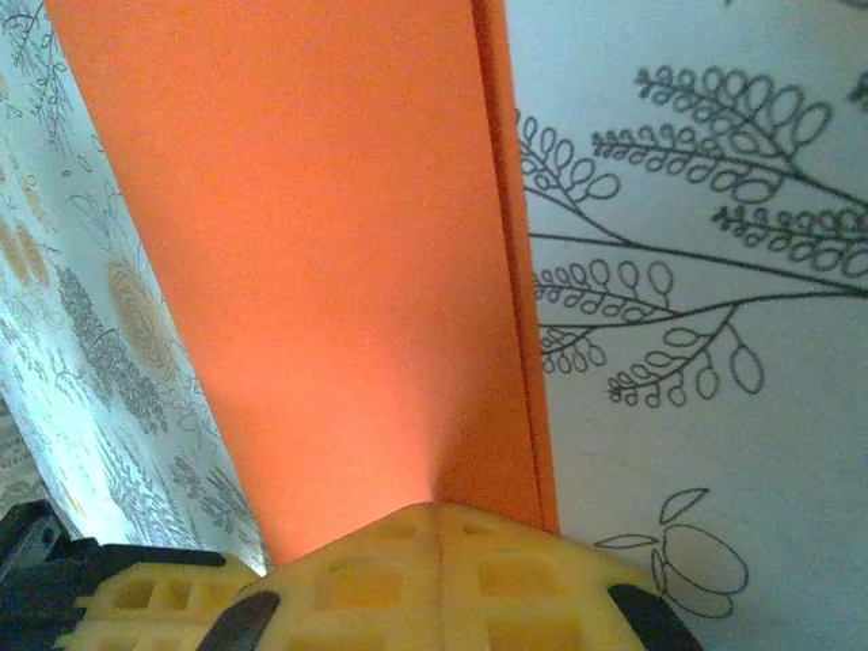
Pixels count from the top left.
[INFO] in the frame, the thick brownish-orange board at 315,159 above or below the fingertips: above
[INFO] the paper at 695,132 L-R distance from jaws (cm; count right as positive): 2
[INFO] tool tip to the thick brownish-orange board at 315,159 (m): 0.07
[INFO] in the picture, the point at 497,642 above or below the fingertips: below
